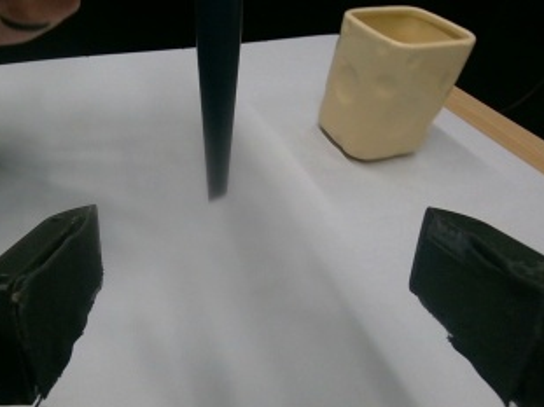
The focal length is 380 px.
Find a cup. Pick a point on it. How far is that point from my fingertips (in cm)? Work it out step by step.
Where the fingertips would meet: pixel (248, 231), depth ≈ 11.2 cm
Cup: pixel (403, 49), depth ≈ 27.3 cm
Forward = object depth - fingertip depth = 27.3 - 11.2 = 16.1 cm
Right of the fingertips ≈ 12.5 cm
Down from the fingertips ≈ -12.2 cm
Distance = sqrt(forward^2 + right^2 + down^2) = sqrt(16.1^2 + 12.5^2 + (-12.2)^2) = 23.8 cm
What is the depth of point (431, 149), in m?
0.373
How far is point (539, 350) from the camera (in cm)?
6.3
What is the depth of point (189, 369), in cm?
21.2
